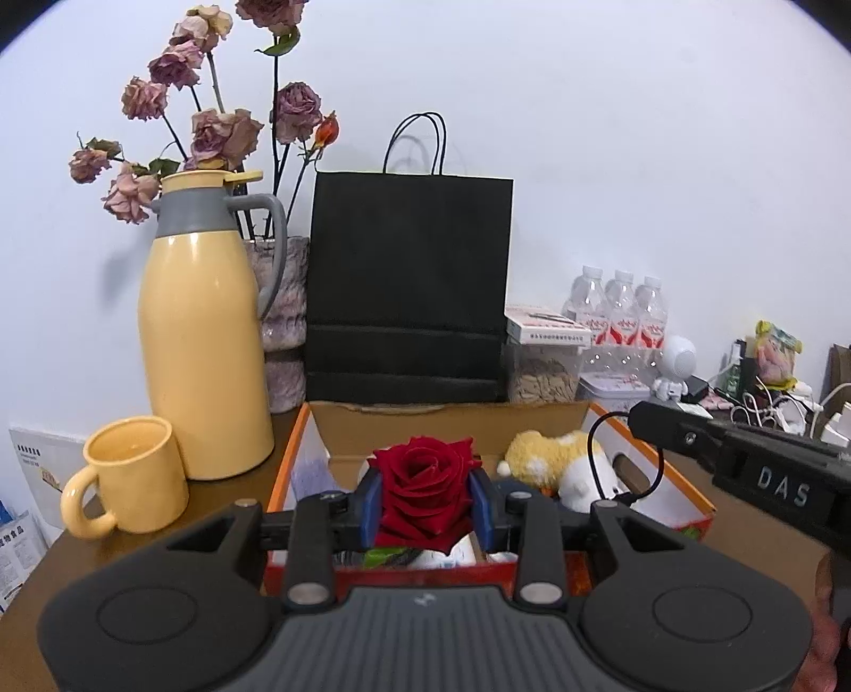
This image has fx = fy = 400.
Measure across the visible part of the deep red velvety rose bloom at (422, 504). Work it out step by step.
Real size ≈ 4.4 cm
Edges: (421, 550), (425, 436)
Size in pixels = √((425 - 421)² + (550 - 436)²) = 114 px
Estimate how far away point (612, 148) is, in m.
0.52
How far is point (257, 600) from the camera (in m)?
0.05
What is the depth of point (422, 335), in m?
0.51
